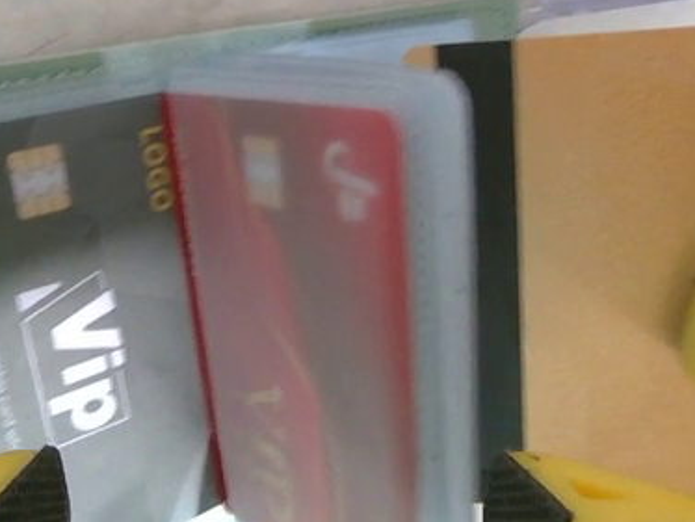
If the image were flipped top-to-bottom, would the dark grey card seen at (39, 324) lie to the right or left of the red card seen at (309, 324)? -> left
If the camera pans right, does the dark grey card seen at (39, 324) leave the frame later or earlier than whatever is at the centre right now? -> earlier
